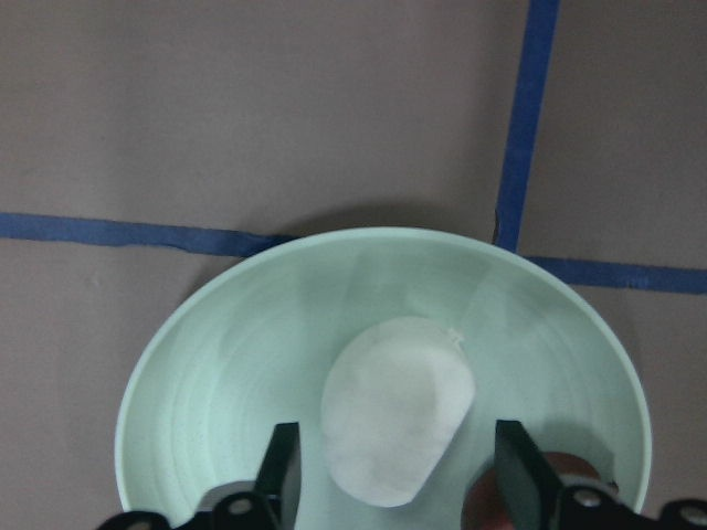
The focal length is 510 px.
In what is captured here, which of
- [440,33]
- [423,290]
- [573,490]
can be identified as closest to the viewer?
[573,490]

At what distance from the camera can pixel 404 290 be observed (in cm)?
19.2

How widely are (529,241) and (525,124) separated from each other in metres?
0.043

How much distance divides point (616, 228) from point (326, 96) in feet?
0.382

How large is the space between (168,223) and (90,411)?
9.0 centimetres

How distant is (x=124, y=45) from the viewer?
17.4 cm

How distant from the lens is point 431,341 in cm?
19.4

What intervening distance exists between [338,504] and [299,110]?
163 mm

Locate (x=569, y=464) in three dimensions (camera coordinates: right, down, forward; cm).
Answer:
(8.3, 7.7, 19.9)

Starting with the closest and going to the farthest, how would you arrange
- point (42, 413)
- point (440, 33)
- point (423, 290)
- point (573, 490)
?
point (573, 490), point (440, 33), point (423, 290), point (42, 413)

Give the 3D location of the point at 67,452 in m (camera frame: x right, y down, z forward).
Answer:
(-0.124, 0.080, 0.220)

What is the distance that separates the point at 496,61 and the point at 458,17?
0.063 feet

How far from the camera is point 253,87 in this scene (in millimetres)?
177

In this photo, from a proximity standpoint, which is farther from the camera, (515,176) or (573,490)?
(515,176)

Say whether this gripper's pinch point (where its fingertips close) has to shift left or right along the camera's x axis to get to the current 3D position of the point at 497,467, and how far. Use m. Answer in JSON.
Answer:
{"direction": "right", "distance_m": 0.029}

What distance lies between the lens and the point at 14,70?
176 mm

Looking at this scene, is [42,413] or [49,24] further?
[42,413]

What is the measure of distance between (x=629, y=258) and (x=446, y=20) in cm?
11.0

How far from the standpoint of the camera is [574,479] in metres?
0.179

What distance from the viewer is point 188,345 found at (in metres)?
0.189

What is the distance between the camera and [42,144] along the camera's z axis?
0.183 m

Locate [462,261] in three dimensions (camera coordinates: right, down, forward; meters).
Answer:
(0.036, -0.002, 0.175)

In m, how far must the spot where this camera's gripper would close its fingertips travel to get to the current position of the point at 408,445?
0.043

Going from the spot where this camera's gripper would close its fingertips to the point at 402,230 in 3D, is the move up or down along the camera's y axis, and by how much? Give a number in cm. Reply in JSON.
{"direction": "up", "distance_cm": 6.9}

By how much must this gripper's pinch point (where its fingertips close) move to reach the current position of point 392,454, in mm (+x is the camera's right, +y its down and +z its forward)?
(2, 16, 41)

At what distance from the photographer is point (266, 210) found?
0.620 ft
